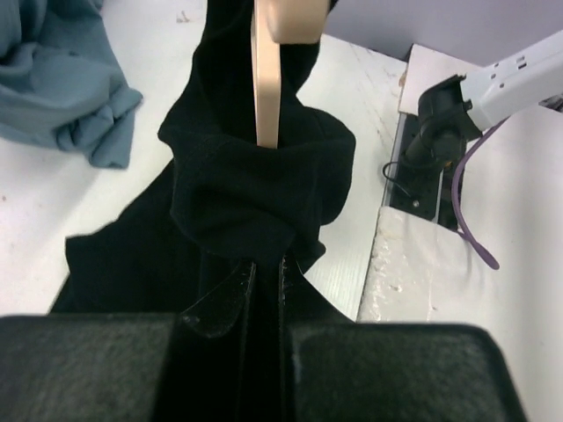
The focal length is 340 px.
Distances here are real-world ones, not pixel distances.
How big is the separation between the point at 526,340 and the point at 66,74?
28.43 inches

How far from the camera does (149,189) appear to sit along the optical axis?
476 millimetres

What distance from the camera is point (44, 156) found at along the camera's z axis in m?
0.48

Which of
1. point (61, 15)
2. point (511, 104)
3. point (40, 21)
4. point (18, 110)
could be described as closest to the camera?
point (18, 110)

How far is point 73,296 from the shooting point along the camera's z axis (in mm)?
391

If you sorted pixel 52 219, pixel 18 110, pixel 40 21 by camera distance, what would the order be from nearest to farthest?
pixel 18 110, pixel 52 219, pixel 40 21

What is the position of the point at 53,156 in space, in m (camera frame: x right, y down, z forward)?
(-0.335, -0.083, 0.486)

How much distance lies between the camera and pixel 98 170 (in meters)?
0.49

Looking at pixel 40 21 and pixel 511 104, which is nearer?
pixel 511 104

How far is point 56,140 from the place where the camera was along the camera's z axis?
47.2cm

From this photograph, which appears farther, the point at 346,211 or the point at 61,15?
the point at 61,15

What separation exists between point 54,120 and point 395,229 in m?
0.47

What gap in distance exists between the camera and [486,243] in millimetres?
525

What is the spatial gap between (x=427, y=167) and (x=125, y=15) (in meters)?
0.60

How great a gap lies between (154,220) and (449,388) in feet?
1.44

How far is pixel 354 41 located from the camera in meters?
0.74

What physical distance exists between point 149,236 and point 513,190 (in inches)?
22.89

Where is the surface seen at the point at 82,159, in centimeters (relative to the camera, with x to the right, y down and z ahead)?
(-29.5, -7.8, 49.0)

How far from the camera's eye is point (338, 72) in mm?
647

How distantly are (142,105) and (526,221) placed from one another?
0.65 metres

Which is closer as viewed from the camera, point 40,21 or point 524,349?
point 524,349

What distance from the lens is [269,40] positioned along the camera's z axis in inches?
3.69

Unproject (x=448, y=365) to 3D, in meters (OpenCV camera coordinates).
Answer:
(0.015, 0.014, 0.031)
